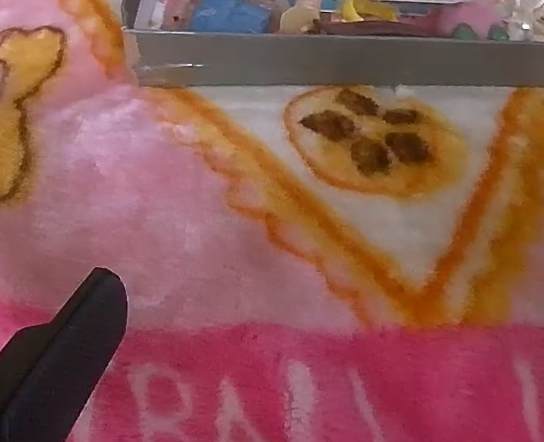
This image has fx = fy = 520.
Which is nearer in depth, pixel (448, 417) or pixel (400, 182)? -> pixel (448, 417)
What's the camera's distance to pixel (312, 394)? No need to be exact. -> 8 inches
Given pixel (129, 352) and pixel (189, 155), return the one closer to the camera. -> pixel (129, 352)
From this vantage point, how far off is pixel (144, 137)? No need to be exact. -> 10 inches
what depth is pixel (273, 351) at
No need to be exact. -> 8 inches
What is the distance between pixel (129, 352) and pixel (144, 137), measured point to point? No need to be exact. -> 5 inches
